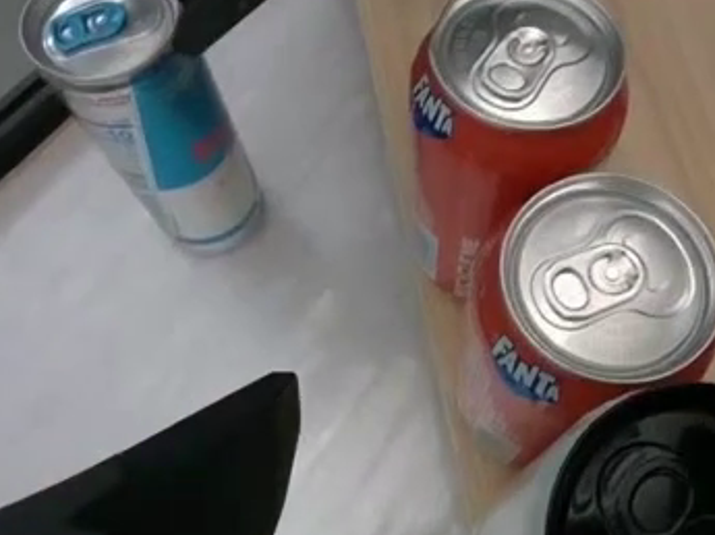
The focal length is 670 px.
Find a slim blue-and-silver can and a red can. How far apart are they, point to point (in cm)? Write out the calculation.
Slim blue-and-silver can: pixel (100, 15), depth ≈ 22.3 cm
Red can: pixel (519, 92), depth ≈ 17.6 cm
Difference in the image plane ≈ 14.1 cm
Depth difference = 22.3 - 17.6 = 4.7 cm
Total distance = √(difference in the image plane² + depth difference²) = √(14.1² + 4.7²) = 14.9 cm
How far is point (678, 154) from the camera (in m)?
0.320
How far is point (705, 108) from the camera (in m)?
0.332
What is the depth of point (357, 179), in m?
0.354
